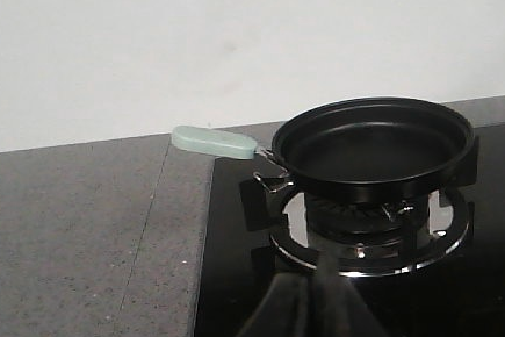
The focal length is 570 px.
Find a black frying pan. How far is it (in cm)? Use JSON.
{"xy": [380, 150], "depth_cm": 51.2}
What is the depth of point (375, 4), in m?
0.693
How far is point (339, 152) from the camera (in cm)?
51.7
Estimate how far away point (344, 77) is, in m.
0.735
